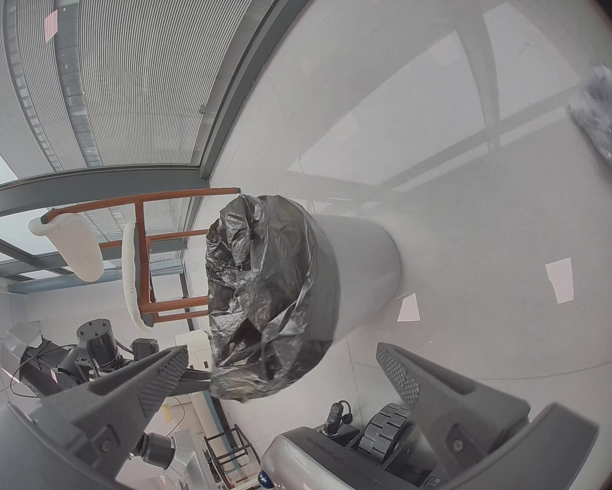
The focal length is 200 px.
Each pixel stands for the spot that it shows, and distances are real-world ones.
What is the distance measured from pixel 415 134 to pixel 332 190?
0.19 metres

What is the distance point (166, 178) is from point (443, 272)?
1215 millimetres

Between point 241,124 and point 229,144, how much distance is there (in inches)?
5.11

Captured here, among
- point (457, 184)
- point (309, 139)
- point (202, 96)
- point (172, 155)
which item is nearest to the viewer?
point (457, 184)

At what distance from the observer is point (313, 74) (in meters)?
0.37

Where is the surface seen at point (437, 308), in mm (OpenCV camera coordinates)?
(200, 93, 261)

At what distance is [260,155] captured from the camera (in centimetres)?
58.4

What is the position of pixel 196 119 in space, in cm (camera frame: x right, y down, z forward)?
(-45.3, -54.6, 67.9)

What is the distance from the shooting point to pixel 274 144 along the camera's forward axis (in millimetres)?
522

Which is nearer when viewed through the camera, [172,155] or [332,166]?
[332,166]

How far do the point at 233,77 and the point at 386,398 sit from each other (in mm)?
1022

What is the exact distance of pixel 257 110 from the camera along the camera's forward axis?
1.844 feet

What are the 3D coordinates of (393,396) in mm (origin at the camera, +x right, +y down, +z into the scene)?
(182, 296, 316)

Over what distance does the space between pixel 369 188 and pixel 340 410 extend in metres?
0.42

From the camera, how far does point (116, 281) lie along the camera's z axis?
2024 mm

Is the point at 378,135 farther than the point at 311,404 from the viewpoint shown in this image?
No

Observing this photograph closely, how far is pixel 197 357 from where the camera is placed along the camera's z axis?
1372mm

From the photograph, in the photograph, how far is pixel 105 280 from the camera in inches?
75.60

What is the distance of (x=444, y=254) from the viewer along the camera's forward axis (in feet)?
0.82

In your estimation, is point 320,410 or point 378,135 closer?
point 378,135

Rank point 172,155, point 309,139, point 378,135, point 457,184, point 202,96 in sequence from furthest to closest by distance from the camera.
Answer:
1. point 172,155
2. point 202,96
3. point 309,139
4. point 378,135
5. point 457,184

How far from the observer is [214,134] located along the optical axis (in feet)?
2.43

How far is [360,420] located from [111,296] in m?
3.34
